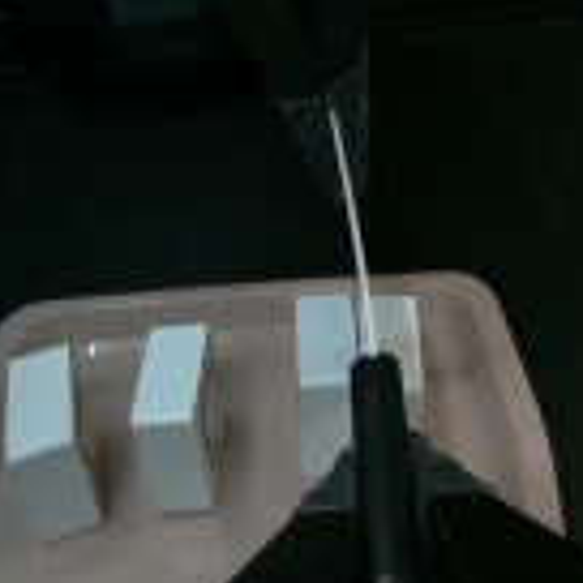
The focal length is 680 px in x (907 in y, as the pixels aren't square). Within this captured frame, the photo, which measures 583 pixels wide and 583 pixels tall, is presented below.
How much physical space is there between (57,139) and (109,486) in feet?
0.654

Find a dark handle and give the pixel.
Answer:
[383,507]

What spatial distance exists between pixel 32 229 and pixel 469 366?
22.6cm

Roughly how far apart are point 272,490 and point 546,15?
0.346 m

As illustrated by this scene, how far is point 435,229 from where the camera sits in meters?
0.334

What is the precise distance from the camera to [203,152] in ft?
1.274

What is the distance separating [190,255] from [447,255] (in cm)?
12.5

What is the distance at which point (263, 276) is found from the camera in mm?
323

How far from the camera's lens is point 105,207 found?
1.199 ft

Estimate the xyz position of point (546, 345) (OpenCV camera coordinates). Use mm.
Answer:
(111, 17, 282)

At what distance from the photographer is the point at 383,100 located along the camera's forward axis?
0.407 metres

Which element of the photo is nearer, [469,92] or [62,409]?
[62,409]

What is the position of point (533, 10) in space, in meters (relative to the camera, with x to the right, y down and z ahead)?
(0.168, -0.146, 0.462)

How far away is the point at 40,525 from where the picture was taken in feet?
0.792

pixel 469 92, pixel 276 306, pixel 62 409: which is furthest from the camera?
pixel 469 92

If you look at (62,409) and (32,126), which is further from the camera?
(32,126)

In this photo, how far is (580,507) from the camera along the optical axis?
235mm

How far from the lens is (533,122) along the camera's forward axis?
38.3 cm
